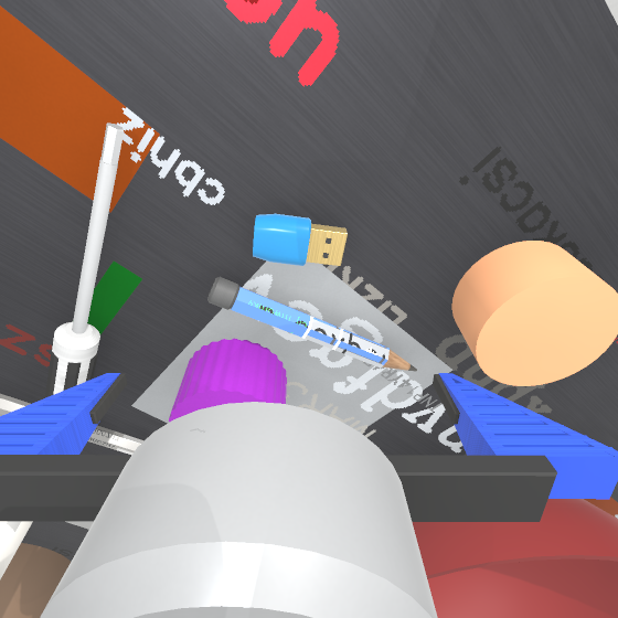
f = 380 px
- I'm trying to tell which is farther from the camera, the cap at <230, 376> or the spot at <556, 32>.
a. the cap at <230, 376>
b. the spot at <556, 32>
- a
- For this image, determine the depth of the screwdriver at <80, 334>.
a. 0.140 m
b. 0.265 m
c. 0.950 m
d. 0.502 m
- a
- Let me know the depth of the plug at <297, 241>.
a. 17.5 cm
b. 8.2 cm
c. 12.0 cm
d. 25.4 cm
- c
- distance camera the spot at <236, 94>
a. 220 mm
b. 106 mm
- b
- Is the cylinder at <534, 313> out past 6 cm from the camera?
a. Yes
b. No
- a
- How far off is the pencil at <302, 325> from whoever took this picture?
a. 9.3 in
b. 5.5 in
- b
